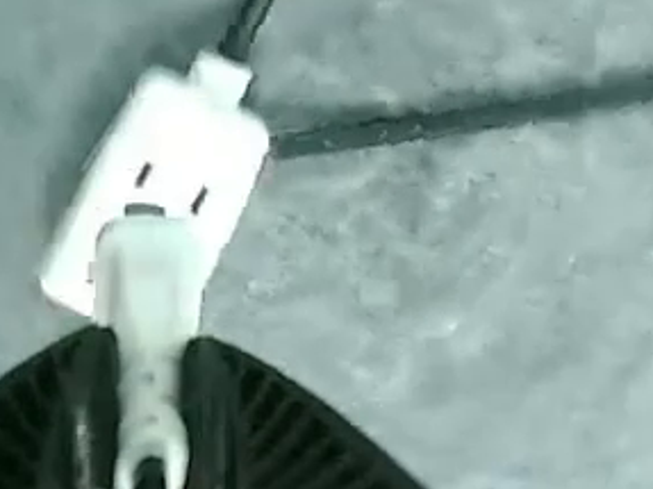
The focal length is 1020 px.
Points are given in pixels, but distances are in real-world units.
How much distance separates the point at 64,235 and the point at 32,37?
0.040 metres

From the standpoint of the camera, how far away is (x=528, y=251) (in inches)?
8.99

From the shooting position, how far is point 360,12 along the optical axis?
20.8 centimetres

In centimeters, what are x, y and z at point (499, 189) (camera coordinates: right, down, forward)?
(3.7, -1.2, 22.3)

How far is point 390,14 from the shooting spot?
0.686 ft

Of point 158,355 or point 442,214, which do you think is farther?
point 442,214

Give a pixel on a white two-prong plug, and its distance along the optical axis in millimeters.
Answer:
(149,274), 134 millimeters

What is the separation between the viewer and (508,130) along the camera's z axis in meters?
0.220

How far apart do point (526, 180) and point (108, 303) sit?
0.118m

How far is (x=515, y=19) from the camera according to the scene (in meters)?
0.214

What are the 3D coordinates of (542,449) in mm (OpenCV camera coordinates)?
(48, 46, 242)

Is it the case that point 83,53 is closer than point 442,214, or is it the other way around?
point 83,53

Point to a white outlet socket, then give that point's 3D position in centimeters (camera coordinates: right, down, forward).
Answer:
(162,183), at (-3.1, -1.2, 19.5)

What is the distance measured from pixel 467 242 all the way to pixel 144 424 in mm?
121

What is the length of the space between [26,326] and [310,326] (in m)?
0.061

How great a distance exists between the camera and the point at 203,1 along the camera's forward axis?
202 mm

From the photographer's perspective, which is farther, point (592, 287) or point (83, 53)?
point (592, 287)

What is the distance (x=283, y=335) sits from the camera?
0.224 m

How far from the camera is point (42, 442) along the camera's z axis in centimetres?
10.6
